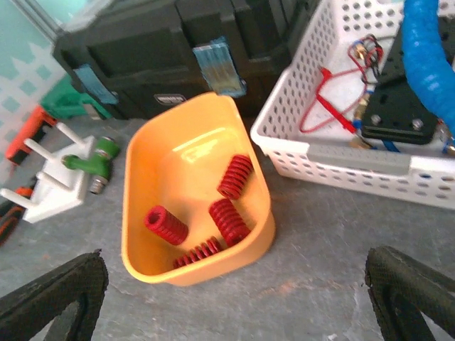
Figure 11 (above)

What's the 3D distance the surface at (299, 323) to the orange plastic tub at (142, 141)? 0.305 meters.
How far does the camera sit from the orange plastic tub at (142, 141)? 0.405 meters.
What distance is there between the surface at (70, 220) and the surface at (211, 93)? 0.310 meters.
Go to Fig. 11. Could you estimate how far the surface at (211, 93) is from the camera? 0.378 meters.
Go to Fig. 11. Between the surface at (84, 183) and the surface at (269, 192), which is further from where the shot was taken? The surface at (84, 183).
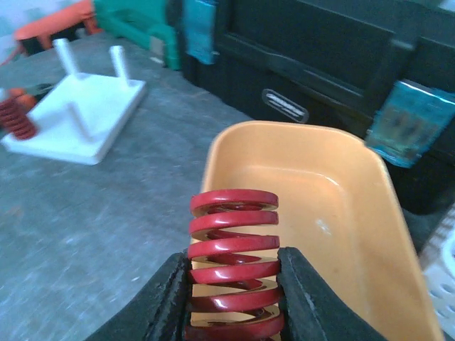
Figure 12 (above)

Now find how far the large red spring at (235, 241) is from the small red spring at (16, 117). 0.338 meters.
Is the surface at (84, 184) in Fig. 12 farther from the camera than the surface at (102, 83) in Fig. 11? No.
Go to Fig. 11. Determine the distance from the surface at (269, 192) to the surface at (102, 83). 0.328 meters.
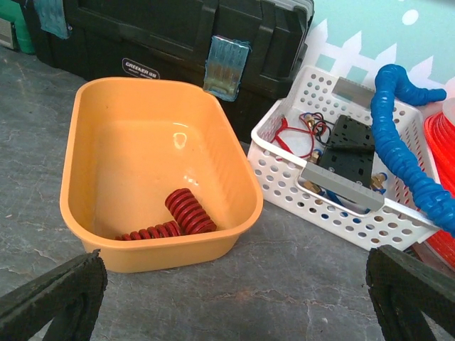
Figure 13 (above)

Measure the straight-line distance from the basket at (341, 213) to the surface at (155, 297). 0.205 meters.
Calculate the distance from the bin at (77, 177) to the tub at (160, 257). 0.100 meters.
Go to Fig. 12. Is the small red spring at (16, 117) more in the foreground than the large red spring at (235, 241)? No.
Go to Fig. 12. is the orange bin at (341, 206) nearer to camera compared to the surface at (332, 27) No.
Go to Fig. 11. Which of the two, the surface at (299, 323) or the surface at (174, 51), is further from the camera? The surface at (174, 51).
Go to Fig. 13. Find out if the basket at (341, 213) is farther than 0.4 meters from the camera No.
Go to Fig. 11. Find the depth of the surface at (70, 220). 0.452 meters.
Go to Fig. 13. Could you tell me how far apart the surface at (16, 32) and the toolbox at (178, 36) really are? 0.290 meters.
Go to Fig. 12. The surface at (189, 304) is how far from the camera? 0.083 meters.
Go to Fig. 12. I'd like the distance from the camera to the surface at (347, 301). 0.237 meters.
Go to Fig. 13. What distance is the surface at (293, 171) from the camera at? 0.286 meters.
